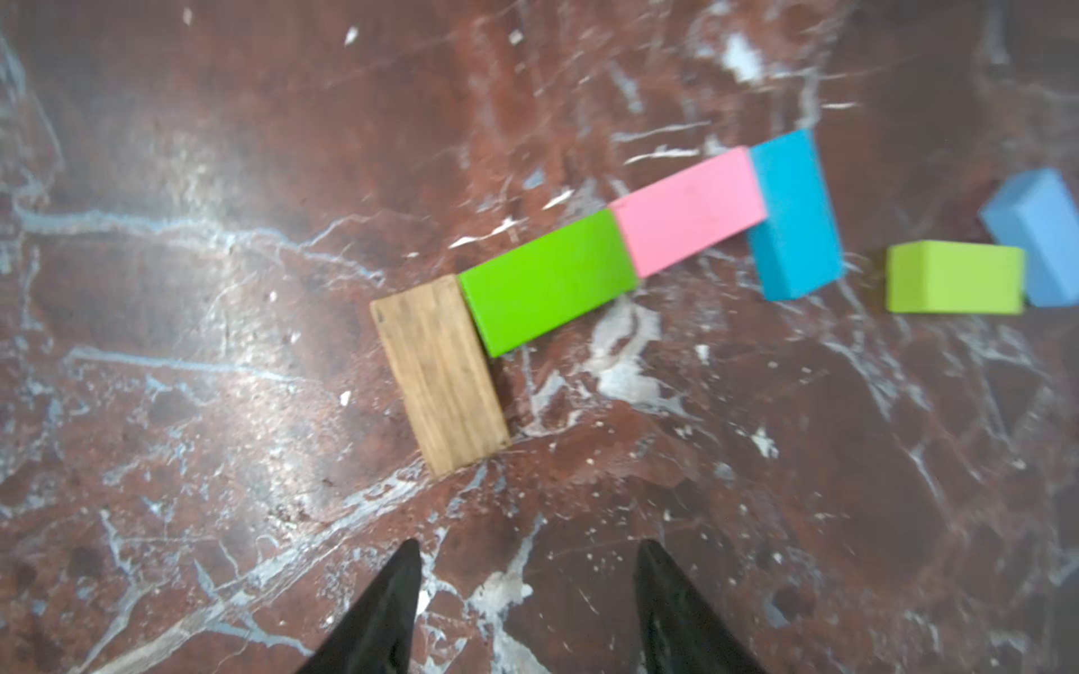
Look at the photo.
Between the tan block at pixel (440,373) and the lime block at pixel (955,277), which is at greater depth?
Looks like the lime block.
